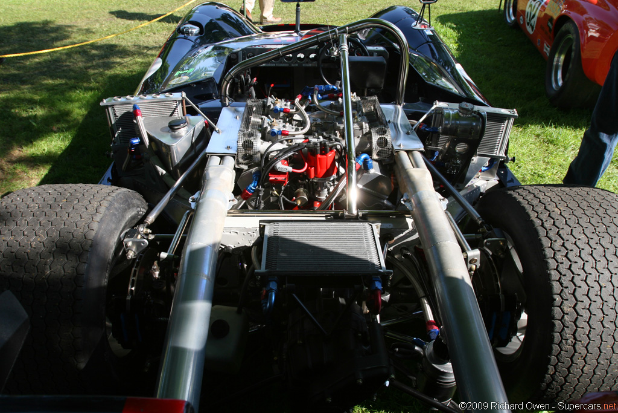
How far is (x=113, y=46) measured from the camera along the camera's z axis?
7137 mm

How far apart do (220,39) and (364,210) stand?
2.89m

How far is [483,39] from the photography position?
732 cm

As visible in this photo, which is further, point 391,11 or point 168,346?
point 391,11

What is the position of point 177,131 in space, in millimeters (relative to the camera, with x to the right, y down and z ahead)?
(-768, -438, 2500)

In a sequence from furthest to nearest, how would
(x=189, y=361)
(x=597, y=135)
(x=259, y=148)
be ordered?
(x=597, y=135)
(x=259, y=148)
(x=189, y=361)

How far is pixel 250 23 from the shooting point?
5.07m

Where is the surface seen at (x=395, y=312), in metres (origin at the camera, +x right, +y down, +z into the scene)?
(0.46, 0.57, 2.27)

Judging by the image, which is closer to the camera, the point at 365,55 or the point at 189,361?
the point at 189,361

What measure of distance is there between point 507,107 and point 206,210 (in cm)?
439

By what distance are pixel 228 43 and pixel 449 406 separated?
3.23m

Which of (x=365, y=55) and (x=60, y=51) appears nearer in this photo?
(x=365, y=55)

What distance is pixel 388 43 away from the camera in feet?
13.1

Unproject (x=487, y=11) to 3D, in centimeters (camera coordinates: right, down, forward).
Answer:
(369, -403, 885)

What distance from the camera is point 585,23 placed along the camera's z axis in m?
4.55

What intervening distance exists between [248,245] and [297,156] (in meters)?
0.62

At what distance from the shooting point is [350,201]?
82.0 inches

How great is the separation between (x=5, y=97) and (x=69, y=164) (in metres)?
2.19

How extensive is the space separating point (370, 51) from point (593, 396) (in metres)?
3.11

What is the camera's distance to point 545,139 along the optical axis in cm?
446

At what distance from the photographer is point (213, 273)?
1646mm

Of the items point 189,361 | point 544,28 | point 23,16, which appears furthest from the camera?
point 23,16

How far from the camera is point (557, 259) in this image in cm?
172
